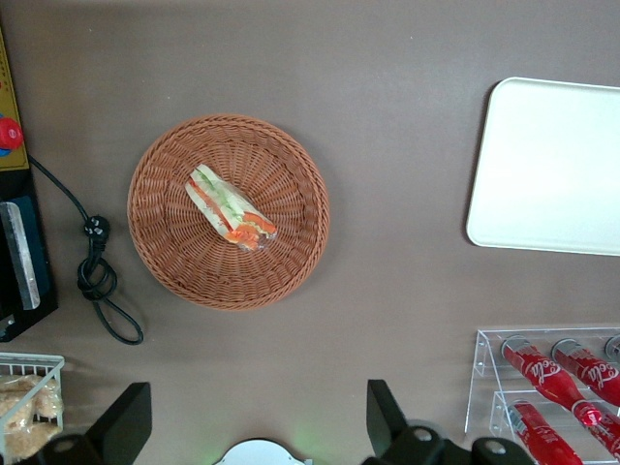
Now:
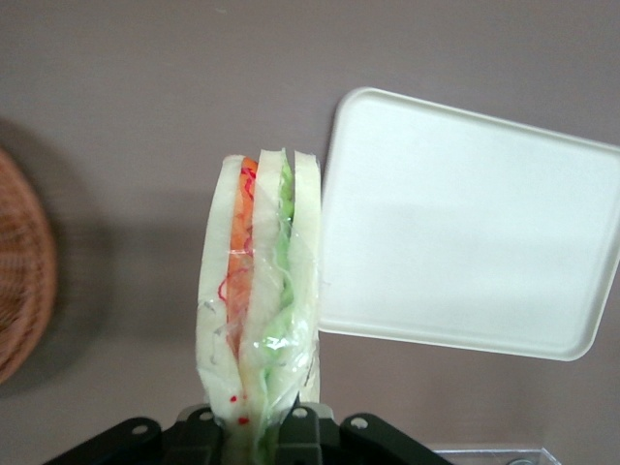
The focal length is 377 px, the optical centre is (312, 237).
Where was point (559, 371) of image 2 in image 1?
out of view
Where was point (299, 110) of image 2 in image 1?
[465, 98]
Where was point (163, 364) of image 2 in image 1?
[376, 273]
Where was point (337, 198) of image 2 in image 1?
[490, 155]
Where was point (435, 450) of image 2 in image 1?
[555, 328]
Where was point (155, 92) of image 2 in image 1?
[373, 96]
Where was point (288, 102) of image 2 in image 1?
[457, 93]
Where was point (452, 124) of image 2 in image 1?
[572, 95]
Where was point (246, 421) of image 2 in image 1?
moved
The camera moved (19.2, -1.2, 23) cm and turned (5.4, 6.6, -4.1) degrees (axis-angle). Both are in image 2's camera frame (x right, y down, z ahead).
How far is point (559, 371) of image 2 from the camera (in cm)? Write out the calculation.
Same point in image 1: out of view, so can't triangulate
Estimated depth ≈ 48.3 cm
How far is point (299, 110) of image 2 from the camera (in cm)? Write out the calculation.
Same point in image 1: (465, 98)
Lens distortion: small
Without the rotation = (465, 98) rotated by (-5.4, -6.6, 4.1) degrees = (421, 151)
Shift in x = 421 - 299 = 122 px
Pixels from centre = 421 - 312 = 109 px
Depth = (focal length · move right - pixels from centre · move ahead) / shift = (377 · 19.2 - 109 · 23) / 122 = (7238.4 - 2507) / 122 = 4731.4 / 122 = 38.8 cm
